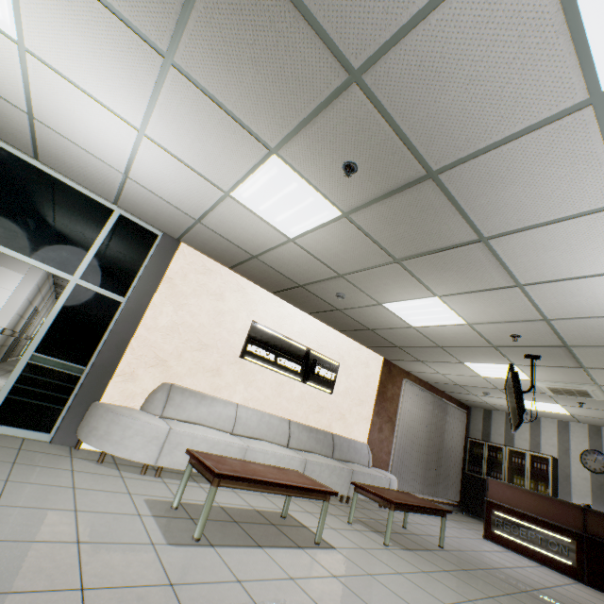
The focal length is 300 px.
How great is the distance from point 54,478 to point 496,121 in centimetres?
473

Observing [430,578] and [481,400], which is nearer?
[430,578]

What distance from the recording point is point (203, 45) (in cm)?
211

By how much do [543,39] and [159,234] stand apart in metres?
4.99

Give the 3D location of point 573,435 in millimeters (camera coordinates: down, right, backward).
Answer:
(3755, 7630, -8492)

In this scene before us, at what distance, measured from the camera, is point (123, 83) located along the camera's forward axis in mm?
2582

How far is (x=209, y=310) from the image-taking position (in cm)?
533

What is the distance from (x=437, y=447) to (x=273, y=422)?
6.09 m

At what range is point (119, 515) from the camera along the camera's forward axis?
254 centimetres

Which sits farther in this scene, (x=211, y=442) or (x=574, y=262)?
(x=211, y=442)

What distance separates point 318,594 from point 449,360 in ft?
18.2

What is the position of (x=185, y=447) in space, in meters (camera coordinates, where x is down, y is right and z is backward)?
(1.92, -1.53, -3.97)

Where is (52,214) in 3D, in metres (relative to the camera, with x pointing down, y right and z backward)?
(-1.21, -3.46, -4.18)

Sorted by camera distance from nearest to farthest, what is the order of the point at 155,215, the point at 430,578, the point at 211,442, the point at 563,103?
1. the point at 563,103
2. the point at 430,578
3. the point at 211,442
4. the point at 155,215

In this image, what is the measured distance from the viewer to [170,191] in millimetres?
3850

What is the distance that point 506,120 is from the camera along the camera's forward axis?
1.99m

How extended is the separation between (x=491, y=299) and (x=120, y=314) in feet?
17.1

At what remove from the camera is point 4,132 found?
372 centimetres

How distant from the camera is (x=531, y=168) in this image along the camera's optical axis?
7.34 feet

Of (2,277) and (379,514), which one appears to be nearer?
(379,514)

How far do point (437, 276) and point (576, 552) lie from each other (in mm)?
5852

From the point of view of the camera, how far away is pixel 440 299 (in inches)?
174

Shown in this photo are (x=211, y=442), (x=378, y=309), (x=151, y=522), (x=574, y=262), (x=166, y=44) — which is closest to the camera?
(x=166, y=44)
